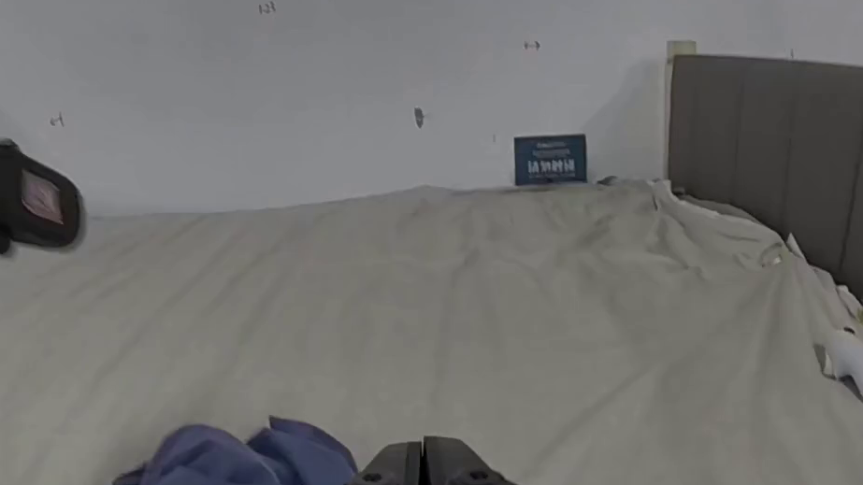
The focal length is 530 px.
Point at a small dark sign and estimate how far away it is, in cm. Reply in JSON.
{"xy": [541, 161], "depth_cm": 125.1}
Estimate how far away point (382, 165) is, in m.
1.25
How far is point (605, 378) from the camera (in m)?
0.49
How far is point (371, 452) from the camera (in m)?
0.42
